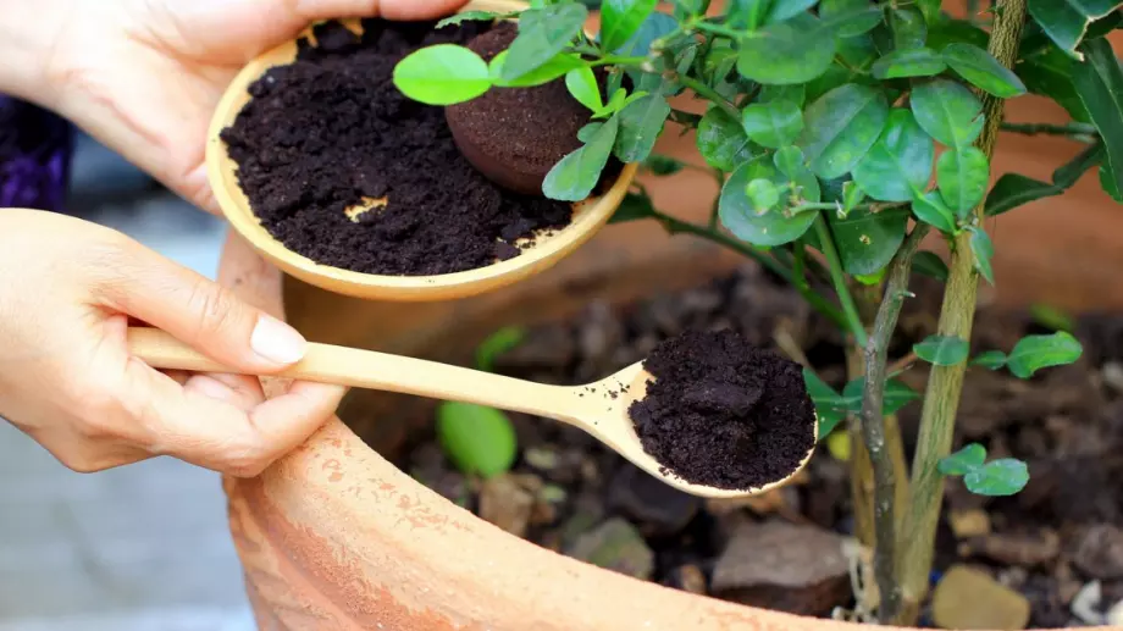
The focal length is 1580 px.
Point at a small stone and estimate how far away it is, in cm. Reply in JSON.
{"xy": [784, 569], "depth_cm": 67.1}
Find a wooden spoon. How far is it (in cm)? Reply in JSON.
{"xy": [465, 387], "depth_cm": 56.0}
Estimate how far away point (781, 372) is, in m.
0.571
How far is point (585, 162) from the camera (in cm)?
52.4
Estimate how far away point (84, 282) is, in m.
0.541
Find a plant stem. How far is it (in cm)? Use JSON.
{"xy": [877, 425], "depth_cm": 55.4}
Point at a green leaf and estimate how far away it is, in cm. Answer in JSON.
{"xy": [1038, 189], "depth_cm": 55.0}
